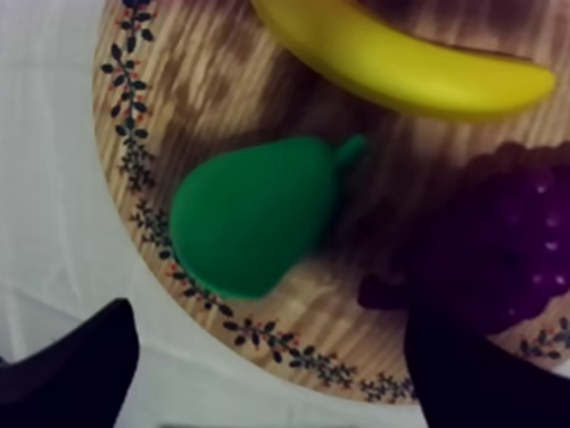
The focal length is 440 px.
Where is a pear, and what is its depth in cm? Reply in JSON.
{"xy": [253, 216], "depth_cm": 17.0}
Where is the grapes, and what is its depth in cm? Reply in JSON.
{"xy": [543, 228], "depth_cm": 14.4}
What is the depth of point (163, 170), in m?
0.220
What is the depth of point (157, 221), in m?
0.228
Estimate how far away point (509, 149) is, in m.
0.181
